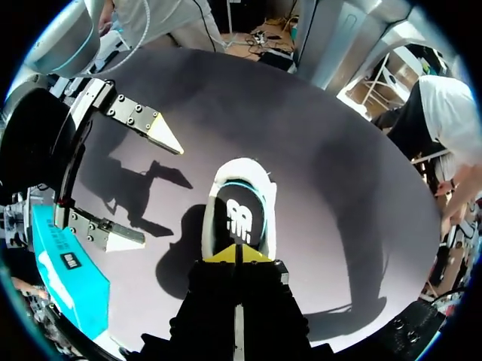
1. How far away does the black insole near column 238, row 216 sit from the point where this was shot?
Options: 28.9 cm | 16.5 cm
16.5 cm
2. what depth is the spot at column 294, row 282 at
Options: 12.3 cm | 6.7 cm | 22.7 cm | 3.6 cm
22.7 cm
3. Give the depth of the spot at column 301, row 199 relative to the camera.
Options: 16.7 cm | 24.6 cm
24.6 cm
